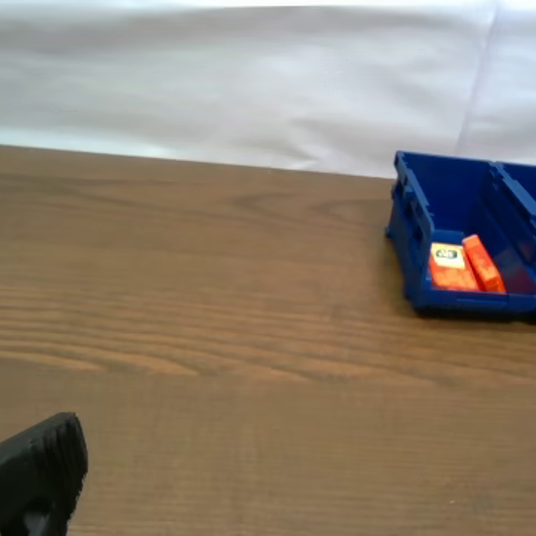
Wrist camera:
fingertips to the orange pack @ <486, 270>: 35.2 centimeters
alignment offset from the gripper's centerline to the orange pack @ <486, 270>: right 14.2 centimeters, down 11.0 centimeters
